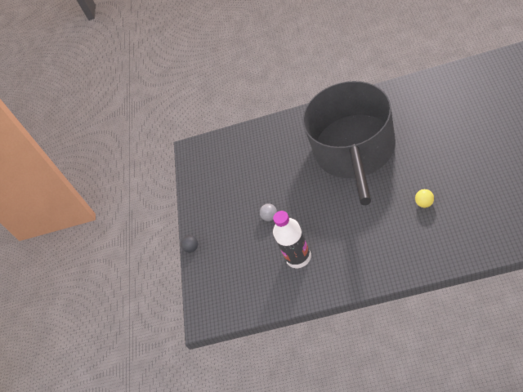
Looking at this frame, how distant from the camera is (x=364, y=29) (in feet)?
10.310

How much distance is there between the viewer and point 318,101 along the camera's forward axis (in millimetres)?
1579

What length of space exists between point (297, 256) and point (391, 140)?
354 mm

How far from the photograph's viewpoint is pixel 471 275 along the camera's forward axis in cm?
132.8

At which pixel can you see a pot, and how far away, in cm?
(348, 126), 163.1 cm

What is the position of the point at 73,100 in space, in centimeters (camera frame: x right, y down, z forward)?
(-96.3, -49.1, 342.9)

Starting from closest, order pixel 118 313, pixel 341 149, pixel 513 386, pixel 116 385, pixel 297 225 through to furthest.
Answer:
1. pixel 297 225
2. pixel 341 149
3. pixel 513 386
4. pixel 116 385
5. pixel 118 313

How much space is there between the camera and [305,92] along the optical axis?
3008mm

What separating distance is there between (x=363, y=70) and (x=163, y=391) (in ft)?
5.292

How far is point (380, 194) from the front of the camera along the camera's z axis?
4.902 ft

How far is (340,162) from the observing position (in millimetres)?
1501

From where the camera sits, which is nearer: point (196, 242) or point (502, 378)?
point (196, 242)

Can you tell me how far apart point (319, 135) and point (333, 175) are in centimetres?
12.9

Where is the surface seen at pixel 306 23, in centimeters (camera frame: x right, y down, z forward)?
(21.8, -84.7, 328.4)

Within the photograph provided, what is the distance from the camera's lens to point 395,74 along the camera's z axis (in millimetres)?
2923

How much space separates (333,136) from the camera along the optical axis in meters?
1.624

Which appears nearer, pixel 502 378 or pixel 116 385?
pixel 502 378

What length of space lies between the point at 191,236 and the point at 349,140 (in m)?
0.440
